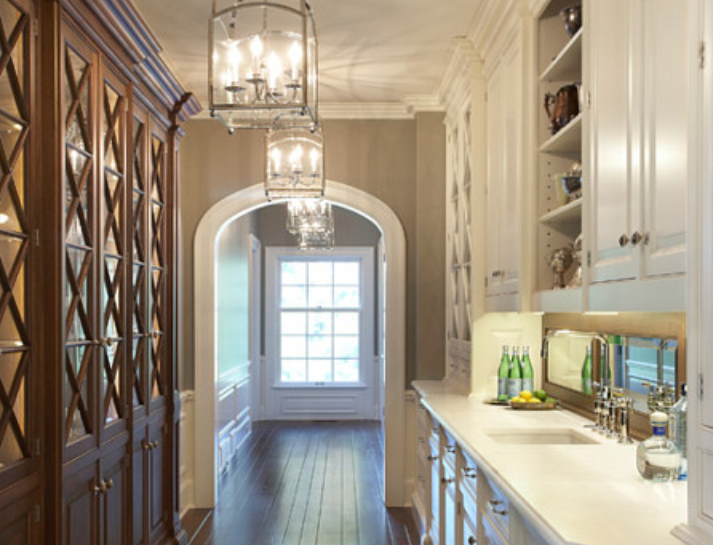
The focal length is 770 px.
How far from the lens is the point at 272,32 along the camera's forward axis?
7.36ft

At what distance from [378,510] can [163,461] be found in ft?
6.31

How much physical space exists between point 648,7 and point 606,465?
4.45 ft

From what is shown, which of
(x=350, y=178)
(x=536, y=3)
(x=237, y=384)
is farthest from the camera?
(x=237, y=384)

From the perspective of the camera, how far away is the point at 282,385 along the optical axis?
10306mm

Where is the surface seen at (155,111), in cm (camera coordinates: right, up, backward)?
(-106, 85, -409)

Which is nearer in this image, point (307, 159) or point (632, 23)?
point (632, 23)

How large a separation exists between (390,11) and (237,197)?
2.14 meters

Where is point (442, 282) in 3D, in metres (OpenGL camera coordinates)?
(0.63, -0.07, -5.70)

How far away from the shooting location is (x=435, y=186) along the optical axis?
18.9 feet

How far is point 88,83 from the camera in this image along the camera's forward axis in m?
3.01

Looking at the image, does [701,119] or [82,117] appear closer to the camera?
[701,119]

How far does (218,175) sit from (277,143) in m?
2.11

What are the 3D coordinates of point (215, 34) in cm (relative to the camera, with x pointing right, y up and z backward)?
(-41, 69, -228)

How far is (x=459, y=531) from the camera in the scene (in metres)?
3.28

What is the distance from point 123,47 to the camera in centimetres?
341

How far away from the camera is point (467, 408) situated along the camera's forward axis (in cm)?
392

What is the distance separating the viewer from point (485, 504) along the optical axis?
269 cm

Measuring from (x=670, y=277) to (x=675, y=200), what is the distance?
0.64ft

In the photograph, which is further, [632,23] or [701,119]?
[632,23]

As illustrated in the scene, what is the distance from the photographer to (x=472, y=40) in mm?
4454

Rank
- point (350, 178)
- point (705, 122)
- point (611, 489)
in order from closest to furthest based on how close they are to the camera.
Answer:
1. point (705, 122)
2. point (611, 489)
3. point (350, 178)

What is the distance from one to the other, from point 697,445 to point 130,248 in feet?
8.80
